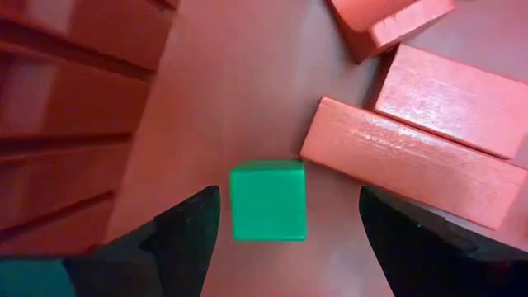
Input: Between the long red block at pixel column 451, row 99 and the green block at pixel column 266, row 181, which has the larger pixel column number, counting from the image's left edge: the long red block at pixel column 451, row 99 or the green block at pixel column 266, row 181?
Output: the long red block
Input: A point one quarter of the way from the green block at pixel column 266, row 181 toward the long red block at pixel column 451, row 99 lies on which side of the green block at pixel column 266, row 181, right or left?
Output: right
